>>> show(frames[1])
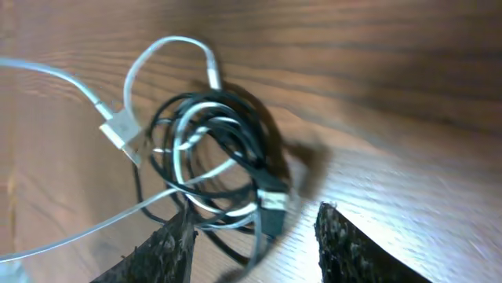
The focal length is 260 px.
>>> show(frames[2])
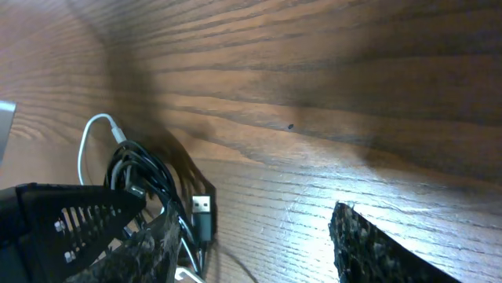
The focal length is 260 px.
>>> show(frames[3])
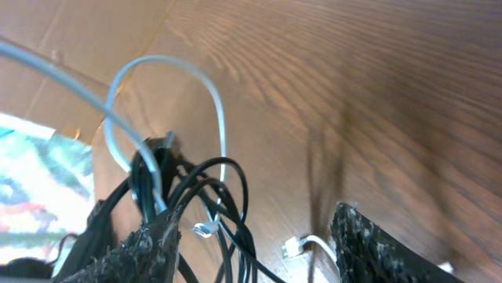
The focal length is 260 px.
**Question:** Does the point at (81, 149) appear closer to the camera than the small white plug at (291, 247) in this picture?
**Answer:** no

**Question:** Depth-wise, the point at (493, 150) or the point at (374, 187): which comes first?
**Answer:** the point at (493, 150)

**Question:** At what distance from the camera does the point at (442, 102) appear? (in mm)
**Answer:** 196 mm

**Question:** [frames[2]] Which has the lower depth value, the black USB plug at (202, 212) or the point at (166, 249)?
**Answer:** the point at (166, 249)

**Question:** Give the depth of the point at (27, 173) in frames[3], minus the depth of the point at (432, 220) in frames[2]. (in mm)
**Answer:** 704 mm

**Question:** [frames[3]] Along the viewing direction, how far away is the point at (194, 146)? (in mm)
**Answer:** 406 mm

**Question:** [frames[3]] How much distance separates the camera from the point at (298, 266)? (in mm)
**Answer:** 228 mm

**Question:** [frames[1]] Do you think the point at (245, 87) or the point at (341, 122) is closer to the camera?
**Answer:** the point at (341, 122)

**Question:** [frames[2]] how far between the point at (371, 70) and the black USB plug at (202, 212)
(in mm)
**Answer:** 133 mm

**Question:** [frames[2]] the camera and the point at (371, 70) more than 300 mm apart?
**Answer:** no

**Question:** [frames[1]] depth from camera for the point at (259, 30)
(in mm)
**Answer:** 185 mm

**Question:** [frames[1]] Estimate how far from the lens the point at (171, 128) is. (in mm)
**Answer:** 234 mm

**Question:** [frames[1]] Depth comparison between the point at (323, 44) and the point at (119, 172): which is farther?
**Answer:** the point at (119, 172)

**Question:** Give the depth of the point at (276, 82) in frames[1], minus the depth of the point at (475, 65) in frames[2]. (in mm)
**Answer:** 86 mm

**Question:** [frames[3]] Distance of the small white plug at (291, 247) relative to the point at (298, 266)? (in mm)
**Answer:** 16 mm

